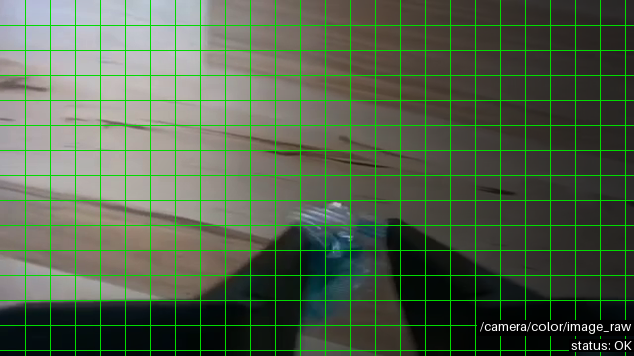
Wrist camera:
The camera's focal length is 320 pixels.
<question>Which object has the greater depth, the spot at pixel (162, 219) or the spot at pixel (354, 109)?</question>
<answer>The spot at pixel (162, 219), it's more distant.</answer>
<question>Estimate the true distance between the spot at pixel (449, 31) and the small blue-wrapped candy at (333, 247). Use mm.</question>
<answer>About 67 mm apart.</answer>
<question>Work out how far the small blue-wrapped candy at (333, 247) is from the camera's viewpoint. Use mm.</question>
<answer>Roughly 97 mm.</answer>
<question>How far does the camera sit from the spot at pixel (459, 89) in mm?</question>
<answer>Roughly 85 mm.</answer>
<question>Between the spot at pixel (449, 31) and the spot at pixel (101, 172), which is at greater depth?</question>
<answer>The farther one is the spot at pixel (101, 172).</answer>
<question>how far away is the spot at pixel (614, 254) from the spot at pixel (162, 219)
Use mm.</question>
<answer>Around 150 mm, point to point.</answer>
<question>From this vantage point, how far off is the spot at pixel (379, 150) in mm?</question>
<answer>Close to 95 mm.</answer>
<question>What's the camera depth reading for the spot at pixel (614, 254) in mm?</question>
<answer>Its depth is about 99 mm.</answer>
